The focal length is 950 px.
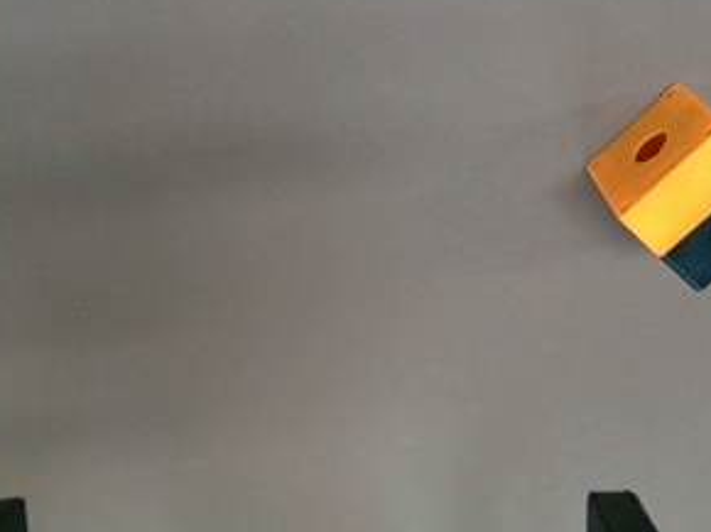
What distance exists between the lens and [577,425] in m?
0.63

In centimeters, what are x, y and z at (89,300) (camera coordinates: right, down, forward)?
(-16.1, 2.0, 58.2)

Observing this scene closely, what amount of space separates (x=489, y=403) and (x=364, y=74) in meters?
0.23

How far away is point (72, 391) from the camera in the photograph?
2.006 ft

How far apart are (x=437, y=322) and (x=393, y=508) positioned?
14.6 cm

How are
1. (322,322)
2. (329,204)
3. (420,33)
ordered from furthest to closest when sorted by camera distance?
(322,322) > (329,204) > (420,33)

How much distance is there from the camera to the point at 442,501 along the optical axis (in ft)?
2.15

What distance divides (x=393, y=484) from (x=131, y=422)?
0.578 ft

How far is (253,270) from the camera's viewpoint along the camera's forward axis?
574 mm

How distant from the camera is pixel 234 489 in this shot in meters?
0.65

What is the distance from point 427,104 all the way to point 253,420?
0.777ft

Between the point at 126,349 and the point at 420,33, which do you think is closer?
the point at 420,33

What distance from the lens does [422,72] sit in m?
0.52

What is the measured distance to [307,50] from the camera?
0.51m

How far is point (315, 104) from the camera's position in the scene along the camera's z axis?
52.6 cm

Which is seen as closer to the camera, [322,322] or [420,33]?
[420,33]

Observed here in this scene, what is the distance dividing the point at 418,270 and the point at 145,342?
174 mm

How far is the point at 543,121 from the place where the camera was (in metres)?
0.53

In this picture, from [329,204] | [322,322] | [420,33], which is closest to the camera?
[420,33]

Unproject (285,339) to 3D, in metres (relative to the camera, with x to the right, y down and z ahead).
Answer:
(-0.043, 0.044, 0.595)

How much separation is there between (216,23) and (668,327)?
0.33 metres

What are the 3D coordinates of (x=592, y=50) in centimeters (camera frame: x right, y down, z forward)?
(13.1, -11.9, 51.2)
